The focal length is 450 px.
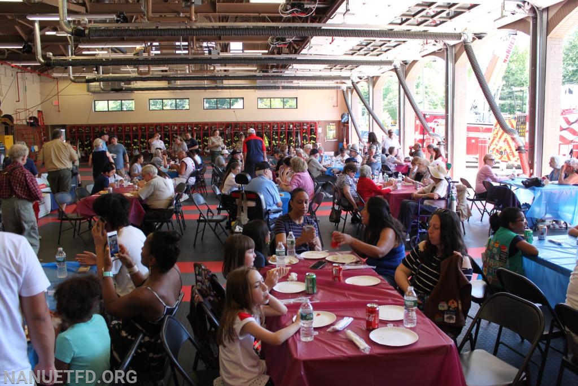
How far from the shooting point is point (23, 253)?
200 cm

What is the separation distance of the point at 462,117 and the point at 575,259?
9.80 m

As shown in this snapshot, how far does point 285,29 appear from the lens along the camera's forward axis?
362 inches

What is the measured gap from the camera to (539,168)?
9727mm

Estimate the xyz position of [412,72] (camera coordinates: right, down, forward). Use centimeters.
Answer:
(438, -425, 1596)

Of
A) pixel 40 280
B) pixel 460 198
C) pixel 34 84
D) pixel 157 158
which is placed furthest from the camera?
pixel 34 84

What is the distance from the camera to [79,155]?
22359 millimetres

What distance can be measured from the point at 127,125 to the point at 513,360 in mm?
24489

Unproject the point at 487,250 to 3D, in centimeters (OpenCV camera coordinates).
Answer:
(186, 54, 422)

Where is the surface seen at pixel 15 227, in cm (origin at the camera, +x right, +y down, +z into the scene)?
(-369, 47, 610)

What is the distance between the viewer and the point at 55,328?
268cm

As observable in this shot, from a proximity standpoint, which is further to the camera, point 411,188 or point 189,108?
point 189,108

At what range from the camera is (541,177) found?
28.9 feet

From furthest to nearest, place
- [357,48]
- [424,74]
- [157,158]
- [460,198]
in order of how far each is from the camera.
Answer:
[424,74]
[357,48]
[157,158]
[460,198]

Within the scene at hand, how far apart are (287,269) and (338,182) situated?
4728mm

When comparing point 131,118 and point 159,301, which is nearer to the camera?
point 159,301

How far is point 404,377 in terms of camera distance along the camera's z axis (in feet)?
7.57

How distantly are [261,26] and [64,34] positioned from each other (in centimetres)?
501

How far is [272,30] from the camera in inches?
362

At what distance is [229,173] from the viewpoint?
8.07 metres

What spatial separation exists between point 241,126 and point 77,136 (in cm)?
899

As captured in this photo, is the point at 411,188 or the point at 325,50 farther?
the point at 325,50

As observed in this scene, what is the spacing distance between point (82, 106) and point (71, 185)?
50.4 ft
